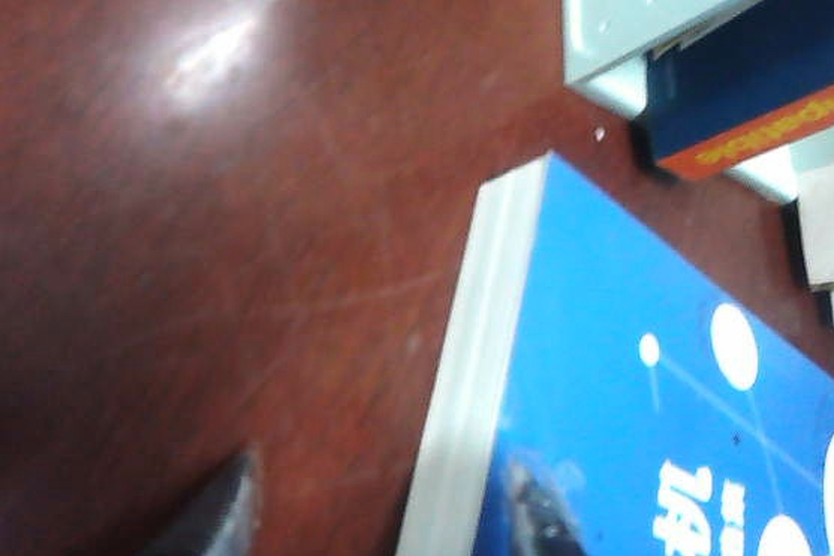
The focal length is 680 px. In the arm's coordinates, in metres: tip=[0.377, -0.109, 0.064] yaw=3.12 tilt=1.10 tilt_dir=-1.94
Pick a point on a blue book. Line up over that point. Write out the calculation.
Blue book: at (622, 424)
Where the gripper would land: (329, 496)
Offset right in the image ≈ 0.049 m
Offset up in the image ≈ 0.014 m
Image right, in the arm's axes = (cos(yaw), sin(yaw)) = (cos(3.12), sin(3.12)) = (-1.000, 0.022)
Image up, in the arm's axes = (-sin(yaw), cos(yaw)) = (-0.022, -1.000)
Move = offset right * image right + offset up * image up = 0.049 * (-1.000, 0.022) + 0.014 * (-0.022, -1.000) = (-0.049, -0.013) m
New position = tip + move = (0.377, -0.109) + (-0.049, -0.013) = (0.328, -0.122) m
Length of the move = sqrt((-0.049)^2 + (-0.013)^2) = 0.051 m
Already lined up (within 0.02 m)? 0.051 >= 0.02, so no
